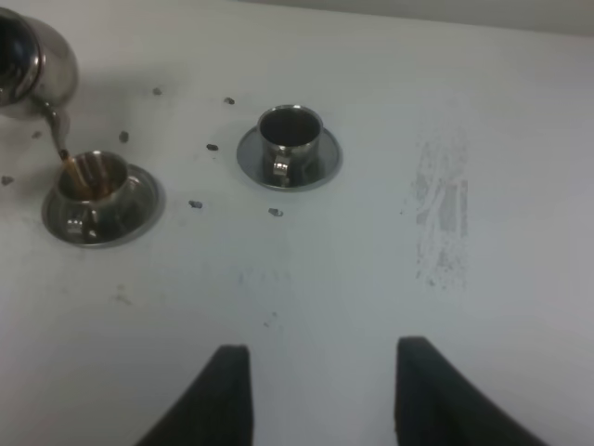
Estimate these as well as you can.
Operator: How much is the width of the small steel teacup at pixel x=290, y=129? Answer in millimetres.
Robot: 54 mm
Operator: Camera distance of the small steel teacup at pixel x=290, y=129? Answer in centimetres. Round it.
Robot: 50 cm
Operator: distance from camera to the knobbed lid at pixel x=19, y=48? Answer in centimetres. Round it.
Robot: 39 cm
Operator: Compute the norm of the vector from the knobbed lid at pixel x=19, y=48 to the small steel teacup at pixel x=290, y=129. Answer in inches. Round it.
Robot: 9 in
